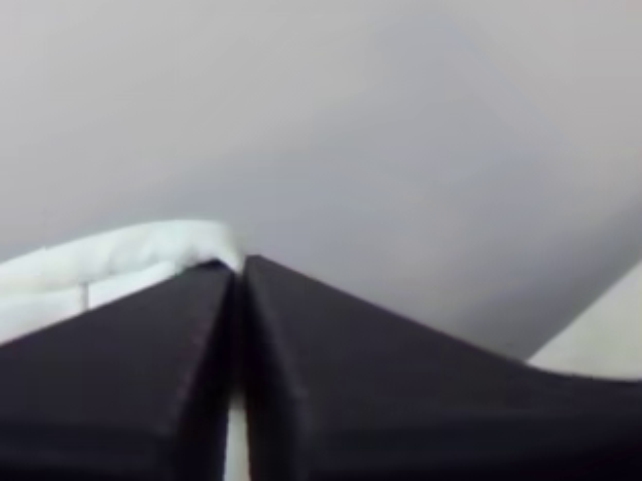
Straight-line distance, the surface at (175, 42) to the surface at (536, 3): 198 mm.
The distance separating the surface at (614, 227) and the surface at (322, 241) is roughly 196 mm.
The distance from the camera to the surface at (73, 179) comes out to 416 mm.
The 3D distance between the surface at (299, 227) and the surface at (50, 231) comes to 163 mm.
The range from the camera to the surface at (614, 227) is 448 mm.
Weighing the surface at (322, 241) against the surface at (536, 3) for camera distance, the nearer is the surface at (536, 3).
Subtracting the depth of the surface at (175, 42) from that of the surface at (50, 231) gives 77 mm.
